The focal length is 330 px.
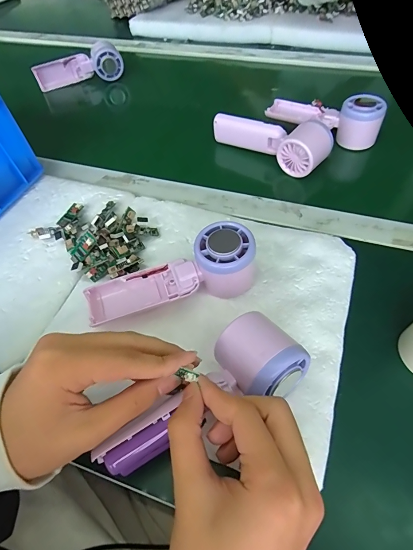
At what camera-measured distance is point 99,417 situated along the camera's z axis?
202 mm

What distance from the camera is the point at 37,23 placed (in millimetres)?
949

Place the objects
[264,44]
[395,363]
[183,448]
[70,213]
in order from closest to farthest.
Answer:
[183,448]
[395,363]
[70,213]
[264,44]

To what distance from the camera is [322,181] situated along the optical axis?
465 mm

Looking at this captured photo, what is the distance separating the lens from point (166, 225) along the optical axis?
1.266 feet

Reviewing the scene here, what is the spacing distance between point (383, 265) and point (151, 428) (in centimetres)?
28.2

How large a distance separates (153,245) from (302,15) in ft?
2.16

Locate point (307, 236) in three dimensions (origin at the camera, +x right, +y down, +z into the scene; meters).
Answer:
(0.114, -0.043, 0.366)

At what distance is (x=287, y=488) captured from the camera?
15.7 cm

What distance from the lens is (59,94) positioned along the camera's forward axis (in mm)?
656

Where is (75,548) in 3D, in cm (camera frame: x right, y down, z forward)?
(-11.9, 24.7, 29.4)

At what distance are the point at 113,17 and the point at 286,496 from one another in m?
1.06

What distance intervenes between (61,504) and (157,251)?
0.27 metres

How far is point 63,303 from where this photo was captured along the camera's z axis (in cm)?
33.8

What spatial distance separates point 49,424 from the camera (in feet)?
0.61

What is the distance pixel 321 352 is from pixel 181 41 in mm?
747

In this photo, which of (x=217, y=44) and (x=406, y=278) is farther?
(x=217, y=44)

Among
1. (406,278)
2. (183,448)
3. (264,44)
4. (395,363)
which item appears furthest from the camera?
(264,44)

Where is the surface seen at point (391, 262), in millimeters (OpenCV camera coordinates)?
(198, -14, 349)

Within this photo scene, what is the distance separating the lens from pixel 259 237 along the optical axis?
0.37m

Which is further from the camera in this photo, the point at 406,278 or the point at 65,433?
the point at 406,278

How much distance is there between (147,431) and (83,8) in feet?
3.65
